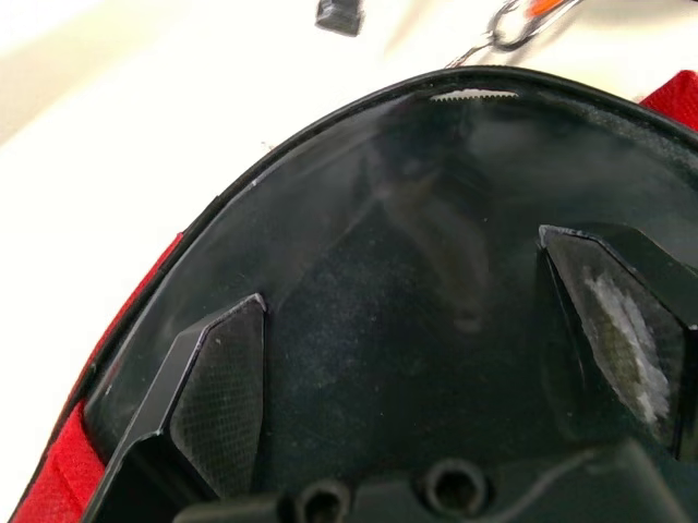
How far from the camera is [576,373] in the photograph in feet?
0.274

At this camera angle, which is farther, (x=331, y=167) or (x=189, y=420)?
(x=331, y=167)

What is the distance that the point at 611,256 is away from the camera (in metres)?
0.072

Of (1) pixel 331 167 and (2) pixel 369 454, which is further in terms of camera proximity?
(1) pixel 331 167

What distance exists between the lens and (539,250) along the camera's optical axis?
98 millimetres

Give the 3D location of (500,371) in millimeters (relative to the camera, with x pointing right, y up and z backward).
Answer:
(32, -23, -88)

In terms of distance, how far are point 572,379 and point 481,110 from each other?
7.6 cm

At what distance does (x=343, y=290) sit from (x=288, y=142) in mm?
55

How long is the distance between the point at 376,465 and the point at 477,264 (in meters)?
0.049

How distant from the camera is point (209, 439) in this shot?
6.9 centimetres

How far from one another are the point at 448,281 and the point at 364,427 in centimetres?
3.7

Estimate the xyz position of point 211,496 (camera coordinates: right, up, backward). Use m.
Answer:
(-0.021, -0.038, -0.068)

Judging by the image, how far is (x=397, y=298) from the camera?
0.100 metres

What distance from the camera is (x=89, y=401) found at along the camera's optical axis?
97mm

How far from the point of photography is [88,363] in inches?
4.06

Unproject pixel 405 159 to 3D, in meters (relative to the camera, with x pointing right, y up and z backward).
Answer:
(0.017, 0.028, -0.119)

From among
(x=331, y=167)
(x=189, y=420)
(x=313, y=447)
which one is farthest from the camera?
(x=331, y=167)

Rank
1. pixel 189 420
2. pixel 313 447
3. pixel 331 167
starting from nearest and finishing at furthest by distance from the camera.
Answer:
1. pixel 189 420
2. pixel 313 447
3. pixel 331 167

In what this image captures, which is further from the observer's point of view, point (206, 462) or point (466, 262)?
point (466, 262)

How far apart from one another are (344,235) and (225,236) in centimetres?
3.4

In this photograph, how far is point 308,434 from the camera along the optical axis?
91 mm

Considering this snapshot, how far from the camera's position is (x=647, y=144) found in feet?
0.336

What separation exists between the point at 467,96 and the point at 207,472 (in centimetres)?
11.5
